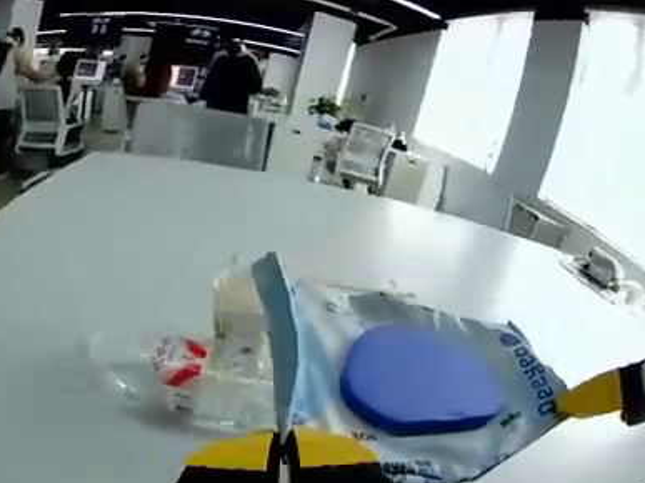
Pixel (x=122, y=435) and pixel (x=310, y=37): which one is nearer to the camera?
=> pixel (x=122, y=435)
How far does the camera sit from pixel (x=92, y=190) in centimeters? Digits only.
=> 60.4
Depth estimate for pixel (x=377, y=145), please. (Unit: centimeters) Digits only.
=> 337.1
Please identify which of pixel (x=109, y=175) and pixel (x=285, y=140) is nearest the camera.
=> pixel (x=109, y=175)
What depth would a depth sensor at the camera report for pixel (x=99, y=482) in centimeters? Digits only.
=> 16.1
How much is the distance from pixel (x=310, y=37) to pixel (x=377, y=145) in centimeters? Digits only.
=> 303.7
Between pixel (x=99, y=482) and pixel (x=122, y=435), what's the distance in centimeters? Digits only.
=> 4.6
